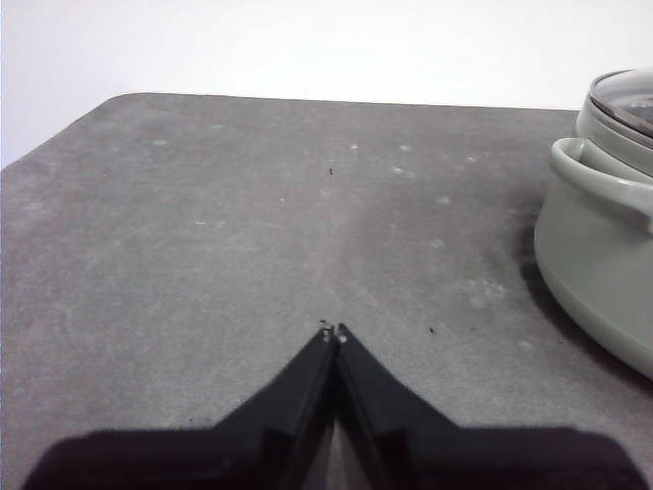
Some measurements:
Query: Checking: how far is the surface at <614, 46> from my camera right now? I need it in cm. Tell me briefly.
Result: In this image, the depth of the surface at <614, 46> is roughly 73.1 centimeters.
Query: Guess how far the surface at <240, 345> is from the lens. I need it in cm. Tell me briefly.
Result: In camera coordinates, the surface at <240, 345> has a depth of 28.9 centimeters.
Query: does the surface at <7, 390> sit further than 63 centimeters away from the lens
True or false?
Result: false
